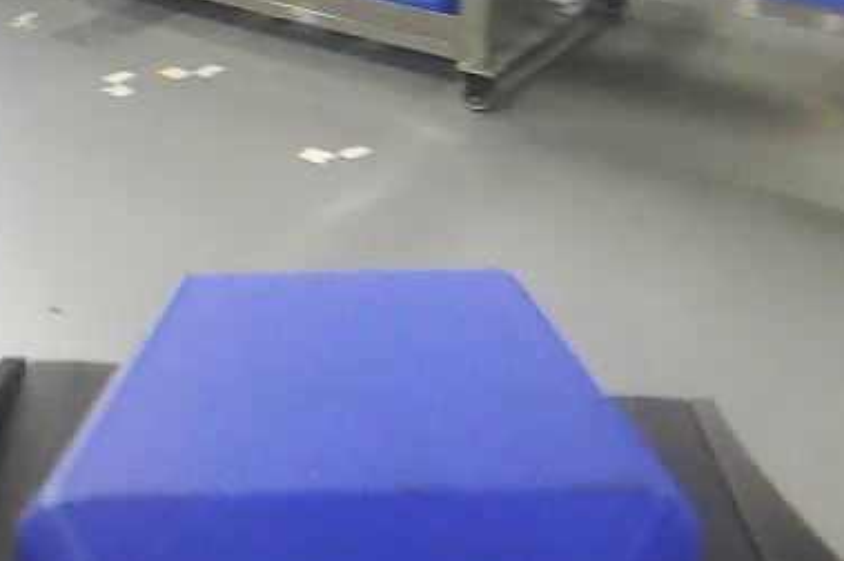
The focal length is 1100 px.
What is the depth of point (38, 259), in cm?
198.9
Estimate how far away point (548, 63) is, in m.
2.670
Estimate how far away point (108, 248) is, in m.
2.015
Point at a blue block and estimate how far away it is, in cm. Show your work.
Position in the image: (355, 526)
Edge pixels: (18, 537), (695, 537)
Size in the image = 695 - 18 = 677 px
True size: about 4.4 cm
Depth = focal length * true size / size in the image = 1100 * 4.4 / 677 = 7.1 cm
